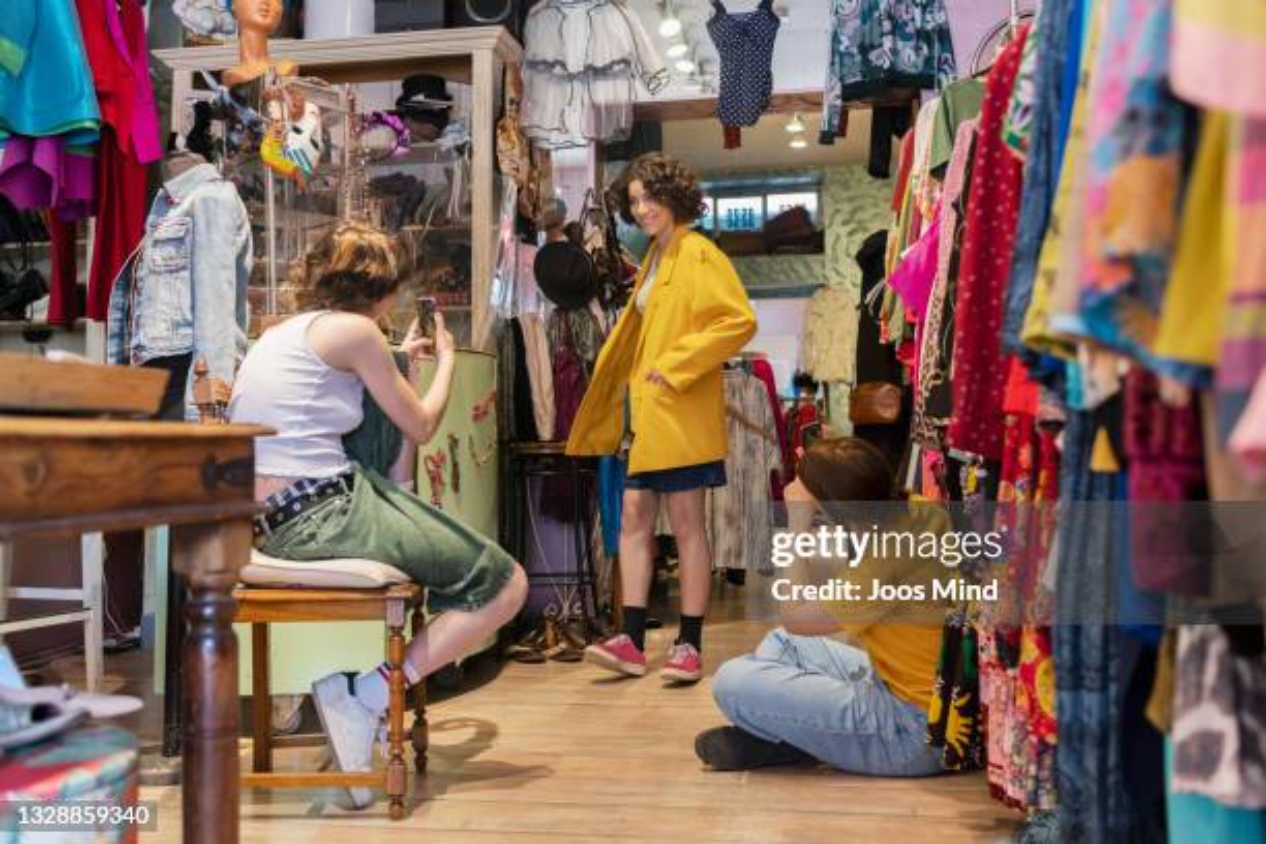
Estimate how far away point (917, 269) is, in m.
2.576
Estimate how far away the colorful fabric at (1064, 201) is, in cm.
116.9
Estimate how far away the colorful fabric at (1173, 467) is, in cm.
111.1
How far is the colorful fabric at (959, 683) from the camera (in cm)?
225.2
